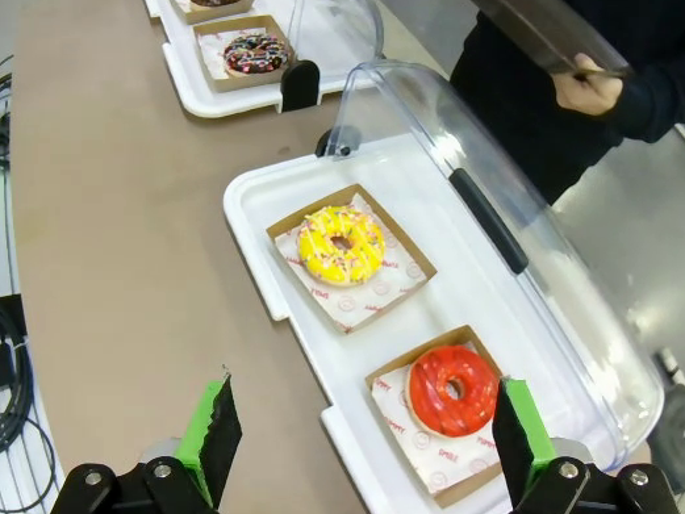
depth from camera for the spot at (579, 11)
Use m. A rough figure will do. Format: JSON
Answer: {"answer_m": 0.52}
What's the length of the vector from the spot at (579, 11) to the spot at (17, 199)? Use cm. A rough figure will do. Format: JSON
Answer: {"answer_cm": 76}
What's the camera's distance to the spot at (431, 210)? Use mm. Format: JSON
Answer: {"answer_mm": 578}
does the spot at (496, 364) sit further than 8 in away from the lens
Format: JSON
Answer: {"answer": true}
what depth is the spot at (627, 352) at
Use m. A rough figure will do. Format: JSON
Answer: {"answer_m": 0.33}
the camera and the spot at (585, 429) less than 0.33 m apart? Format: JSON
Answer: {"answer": false}
